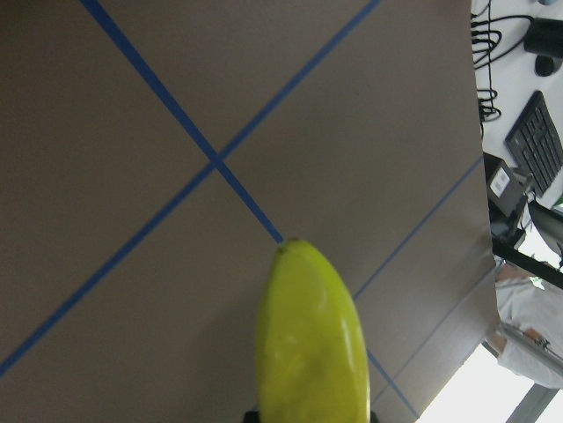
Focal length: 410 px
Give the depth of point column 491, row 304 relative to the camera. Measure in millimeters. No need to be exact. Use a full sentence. Along the camera's viewing axis, point column 491, row 304 is 1189 mm out.
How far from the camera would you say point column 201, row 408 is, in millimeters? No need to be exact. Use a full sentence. Point column 201, row 408 has a depth from the camera of 587 mm.
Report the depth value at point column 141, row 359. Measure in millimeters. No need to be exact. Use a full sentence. The z-distance from the camera to point column 141, row 359 is 476 mm.
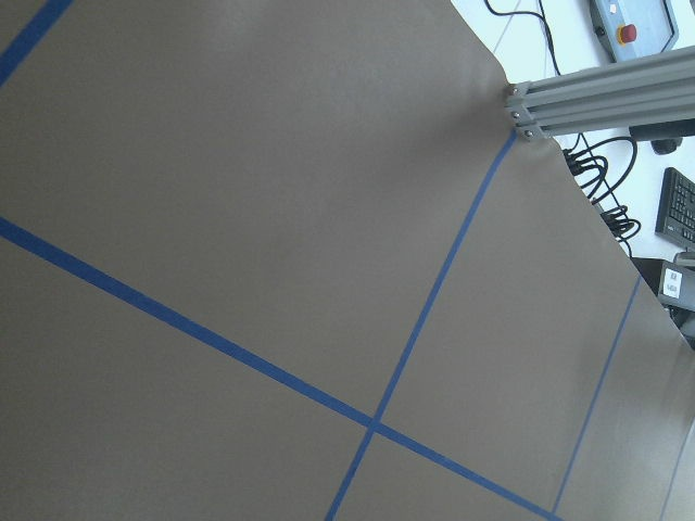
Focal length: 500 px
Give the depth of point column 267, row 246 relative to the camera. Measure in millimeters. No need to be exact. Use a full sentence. Along the camera's viewing axis, point column 267, row 246 is 407 mm out.
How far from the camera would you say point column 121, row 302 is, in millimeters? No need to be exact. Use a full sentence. Point column 121, row 302 has a depth from the camera of 344 mm.
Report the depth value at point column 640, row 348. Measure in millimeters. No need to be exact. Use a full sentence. The z-distance from the camera to point column 640, row 348 is 826 mm.
